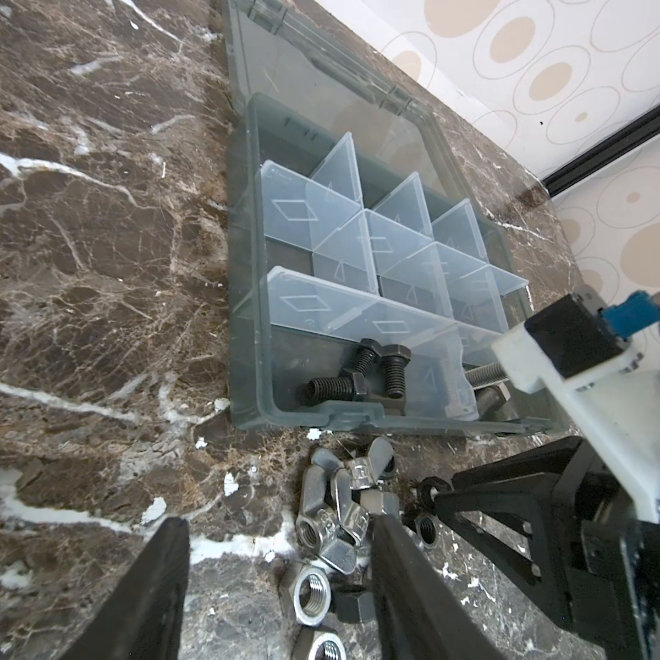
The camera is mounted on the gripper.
Along the approach direction, how far must the gripper still advance to reach the organizer box at (245, 342), in cm? Roughly is fine.
Around 11 cm
Before grasping the organizer box at (245, 342), does the gripper need to go left? Yes or no?
Yes
